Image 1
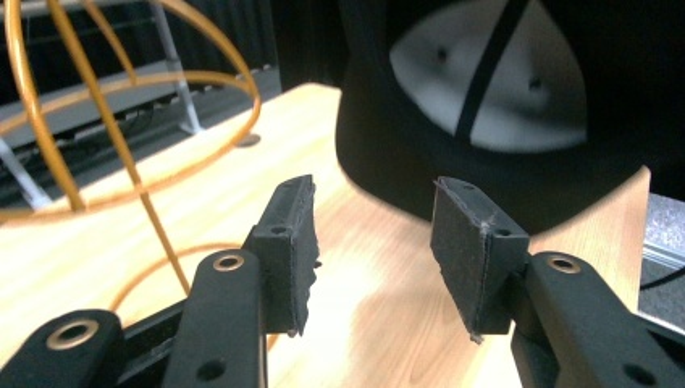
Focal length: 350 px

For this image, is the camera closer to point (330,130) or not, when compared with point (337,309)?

no

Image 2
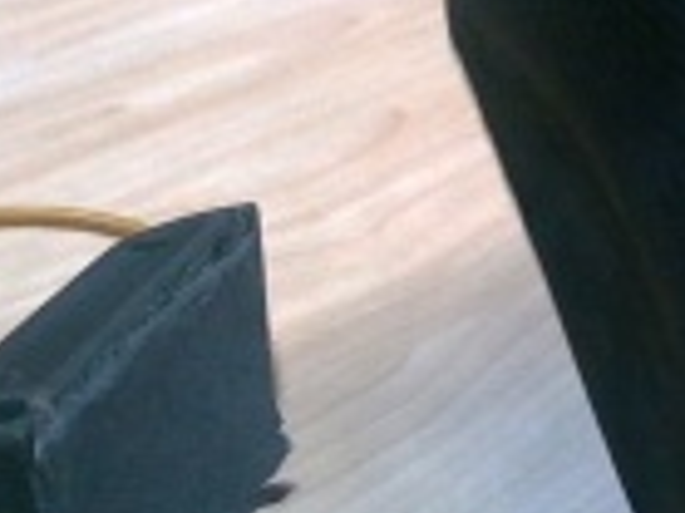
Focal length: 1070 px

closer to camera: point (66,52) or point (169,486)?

point (169,486)

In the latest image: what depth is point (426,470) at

26.8 centimeters

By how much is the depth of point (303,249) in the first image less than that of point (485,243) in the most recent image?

24.6 centimeters

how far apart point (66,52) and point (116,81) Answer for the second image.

2.9 centimeters

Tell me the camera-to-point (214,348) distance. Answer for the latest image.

9.3 centimeters

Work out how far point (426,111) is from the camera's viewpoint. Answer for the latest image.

38.3 centimeters

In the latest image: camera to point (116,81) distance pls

40.4 centimeters

